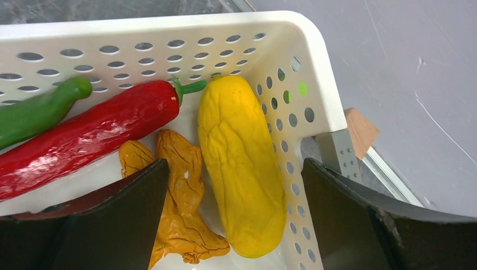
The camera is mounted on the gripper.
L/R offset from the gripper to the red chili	left 87mm
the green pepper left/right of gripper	left
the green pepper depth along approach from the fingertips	10mm
